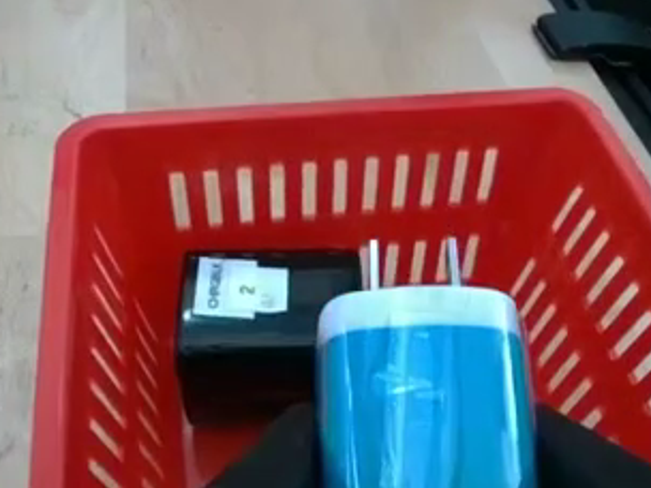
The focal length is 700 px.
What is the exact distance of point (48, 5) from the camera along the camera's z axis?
264 mm

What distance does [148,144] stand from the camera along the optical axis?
137 mm

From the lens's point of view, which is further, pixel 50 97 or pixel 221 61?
pixel 221 61

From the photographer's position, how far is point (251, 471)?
7.8cm

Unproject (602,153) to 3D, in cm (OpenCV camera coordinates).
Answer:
(5.5, -1.8, 13.8)

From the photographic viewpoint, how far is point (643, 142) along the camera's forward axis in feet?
0.85

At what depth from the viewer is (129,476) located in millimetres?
117

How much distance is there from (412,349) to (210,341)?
0.06m

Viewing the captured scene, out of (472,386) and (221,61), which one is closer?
(472,386)

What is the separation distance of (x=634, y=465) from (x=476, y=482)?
19 millimetres

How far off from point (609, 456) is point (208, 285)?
0.287ft

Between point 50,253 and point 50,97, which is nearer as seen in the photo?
point 50,253

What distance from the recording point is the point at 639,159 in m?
0.25

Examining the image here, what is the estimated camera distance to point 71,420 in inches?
3.76

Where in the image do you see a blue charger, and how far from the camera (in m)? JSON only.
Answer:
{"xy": [425, 424], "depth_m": 0.084}

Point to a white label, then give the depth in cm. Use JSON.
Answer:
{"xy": [249, 311], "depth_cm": 14.0}

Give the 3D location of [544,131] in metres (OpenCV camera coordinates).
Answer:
(0.047, -0.024, 0.150)

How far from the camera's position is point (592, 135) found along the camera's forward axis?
0.460 ft
